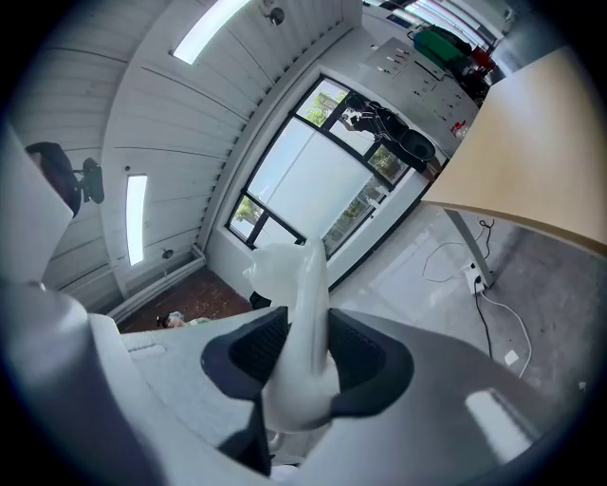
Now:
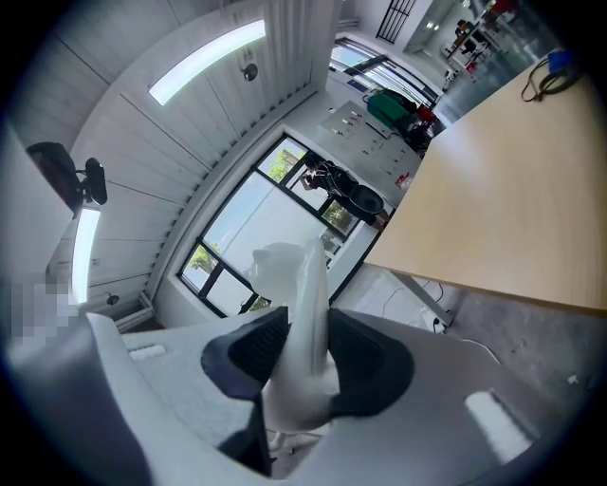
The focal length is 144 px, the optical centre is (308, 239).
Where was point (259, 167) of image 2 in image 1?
[297, 112]
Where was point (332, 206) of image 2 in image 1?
[378, 152]
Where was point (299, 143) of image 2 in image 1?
[339, 84]
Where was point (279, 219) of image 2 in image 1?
[322, 166]
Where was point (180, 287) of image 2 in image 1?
[229, 236]
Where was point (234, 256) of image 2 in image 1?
[278, 205]
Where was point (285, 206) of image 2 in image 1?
[328, 151]
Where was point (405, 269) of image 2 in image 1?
[465, 205]
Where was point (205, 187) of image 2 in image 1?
[244, 139]
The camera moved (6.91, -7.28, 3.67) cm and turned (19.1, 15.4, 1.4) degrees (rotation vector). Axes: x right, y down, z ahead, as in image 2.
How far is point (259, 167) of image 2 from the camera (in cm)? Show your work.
Same point in image 1: (297, 112)
Lens distortion: too large to triangulate
Depth by eye ≈ 232.0 cm
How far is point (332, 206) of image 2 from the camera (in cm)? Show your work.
Same point in image 1: (378, 152)
Lens distortion: too large to triangulate
Depth by eye ≈ 238.5 cm
